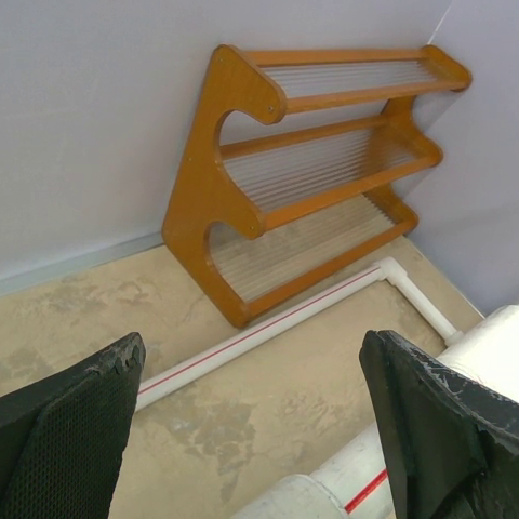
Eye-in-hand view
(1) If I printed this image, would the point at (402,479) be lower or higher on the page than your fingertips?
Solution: lower
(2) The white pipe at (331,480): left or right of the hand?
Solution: right
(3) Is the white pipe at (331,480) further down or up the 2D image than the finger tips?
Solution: down
